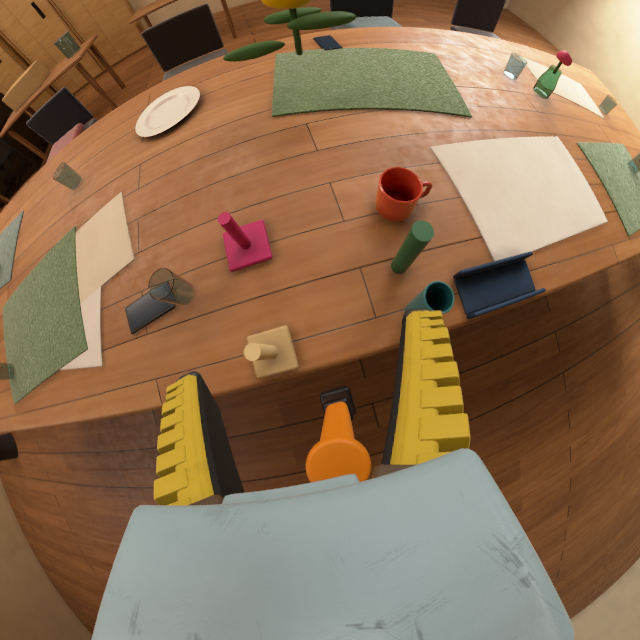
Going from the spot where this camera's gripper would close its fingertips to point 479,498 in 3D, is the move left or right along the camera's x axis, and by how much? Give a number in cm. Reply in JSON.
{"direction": "right", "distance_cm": 3.4}

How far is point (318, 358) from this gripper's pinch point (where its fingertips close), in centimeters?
41.5

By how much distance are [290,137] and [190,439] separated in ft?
2.454

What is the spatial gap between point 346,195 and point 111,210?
694mm

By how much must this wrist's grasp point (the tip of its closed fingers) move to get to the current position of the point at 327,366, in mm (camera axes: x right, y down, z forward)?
(23, 69, 413)

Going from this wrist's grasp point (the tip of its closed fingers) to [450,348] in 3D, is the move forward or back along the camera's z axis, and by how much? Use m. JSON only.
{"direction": "back", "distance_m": 0.047}

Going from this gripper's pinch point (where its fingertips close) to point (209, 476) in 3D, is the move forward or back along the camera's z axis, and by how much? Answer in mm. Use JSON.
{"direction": "back", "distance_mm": 70}

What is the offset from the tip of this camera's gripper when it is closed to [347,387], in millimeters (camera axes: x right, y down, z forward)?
(59, 101, 366)

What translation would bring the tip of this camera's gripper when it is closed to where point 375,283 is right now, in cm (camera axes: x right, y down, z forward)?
(12.2, -9.9, 42.2)

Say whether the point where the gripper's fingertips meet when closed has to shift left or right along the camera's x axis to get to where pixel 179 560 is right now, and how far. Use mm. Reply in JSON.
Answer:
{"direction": "left", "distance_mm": 18}

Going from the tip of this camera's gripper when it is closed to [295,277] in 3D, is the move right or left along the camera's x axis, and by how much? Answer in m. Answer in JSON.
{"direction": "left", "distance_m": 0.043}

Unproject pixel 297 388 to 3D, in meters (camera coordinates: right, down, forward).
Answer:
(-0.108, 0.330, 1.314)

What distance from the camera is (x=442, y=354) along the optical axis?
8.9 cm

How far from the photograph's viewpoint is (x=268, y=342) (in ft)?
1.799

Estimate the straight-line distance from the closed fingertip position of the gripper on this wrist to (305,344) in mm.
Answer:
418

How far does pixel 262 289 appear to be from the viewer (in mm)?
574

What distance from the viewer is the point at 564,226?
541mm

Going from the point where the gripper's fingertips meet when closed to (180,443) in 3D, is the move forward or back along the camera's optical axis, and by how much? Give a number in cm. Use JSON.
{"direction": "back", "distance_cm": 5.6}

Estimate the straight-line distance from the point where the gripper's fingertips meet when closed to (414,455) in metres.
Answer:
0.086

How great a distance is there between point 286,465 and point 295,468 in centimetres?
4.8
